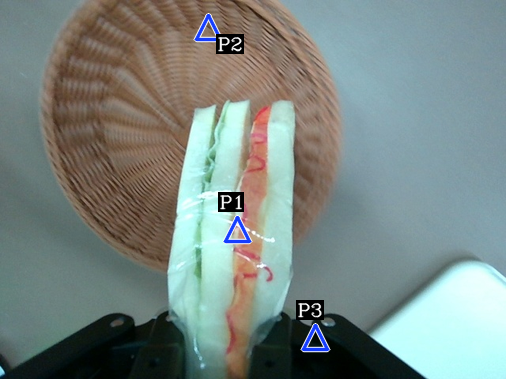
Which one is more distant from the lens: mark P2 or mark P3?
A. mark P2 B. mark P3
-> A.
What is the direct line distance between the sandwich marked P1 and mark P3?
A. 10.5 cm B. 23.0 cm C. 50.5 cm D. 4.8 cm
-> D.
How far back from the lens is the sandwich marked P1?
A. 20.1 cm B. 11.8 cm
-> B.
